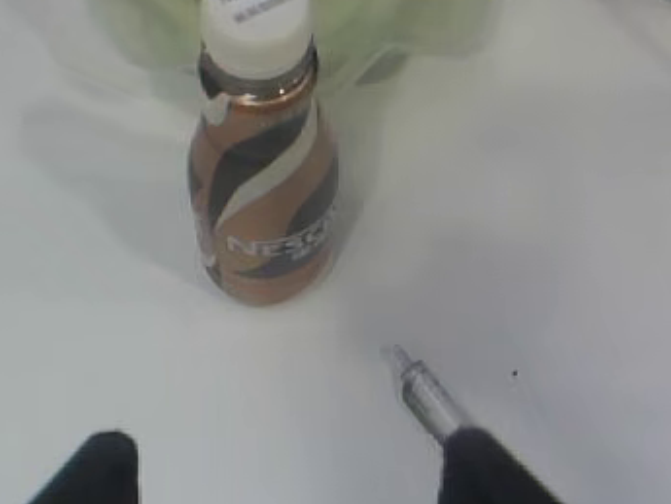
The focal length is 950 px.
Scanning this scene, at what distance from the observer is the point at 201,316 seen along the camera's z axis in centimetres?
40.4

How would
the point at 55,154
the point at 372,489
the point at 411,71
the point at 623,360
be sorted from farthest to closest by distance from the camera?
the point at 411,71 → the point at 55,154 → the point at 623,360 → the point at 372,489

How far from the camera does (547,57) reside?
0.47 meters

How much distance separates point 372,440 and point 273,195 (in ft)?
0.38

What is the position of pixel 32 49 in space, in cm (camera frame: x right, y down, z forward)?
(-14.8, -9.9, 45.9)

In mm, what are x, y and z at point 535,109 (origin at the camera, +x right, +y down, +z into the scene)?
(94, -67, 458)

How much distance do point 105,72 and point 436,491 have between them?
0.25m

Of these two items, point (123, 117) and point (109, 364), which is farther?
point (123, 117)

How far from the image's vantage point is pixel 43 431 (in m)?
0.38

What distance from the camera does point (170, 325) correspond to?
1.316 ft

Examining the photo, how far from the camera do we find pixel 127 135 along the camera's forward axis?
44.1 cm

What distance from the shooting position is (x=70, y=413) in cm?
38.3

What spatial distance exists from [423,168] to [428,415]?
0.387ft

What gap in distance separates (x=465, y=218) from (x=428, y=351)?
0.215 feet

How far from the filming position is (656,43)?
18.75 inches

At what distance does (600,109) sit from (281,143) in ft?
0.69

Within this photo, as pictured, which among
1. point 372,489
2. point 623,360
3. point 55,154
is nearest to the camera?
point 372,489

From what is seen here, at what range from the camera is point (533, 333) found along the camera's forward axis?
16.05 inches

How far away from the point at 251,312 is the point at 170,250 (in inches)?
1.85

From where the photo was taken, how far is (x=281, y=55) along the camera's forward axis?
10.74 inches

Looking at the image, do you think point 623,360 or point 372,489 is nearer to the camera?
point 372,489

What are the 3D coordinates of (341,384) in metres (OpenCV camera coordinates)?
(0.002, 0.054, 0.394)

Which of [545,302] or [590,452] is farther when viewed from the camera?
[545,302]
